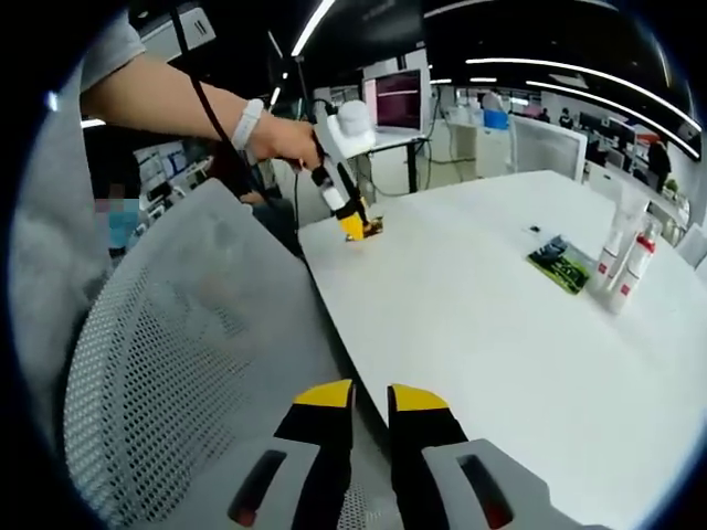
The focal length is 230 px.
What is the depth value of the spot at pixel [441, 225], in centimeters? 44.3 cm.
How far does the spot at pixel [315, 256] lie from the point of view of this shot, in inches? 16.4 in.
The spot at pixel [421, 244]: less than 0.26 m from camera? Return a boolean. False
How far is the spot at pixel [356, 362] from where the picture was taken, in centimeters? 24.5 cm.
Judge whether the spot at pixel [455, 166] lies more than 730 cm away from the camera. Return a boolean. False
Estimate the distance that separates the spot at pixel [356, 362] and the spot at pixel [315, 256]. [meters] 0.230 m.
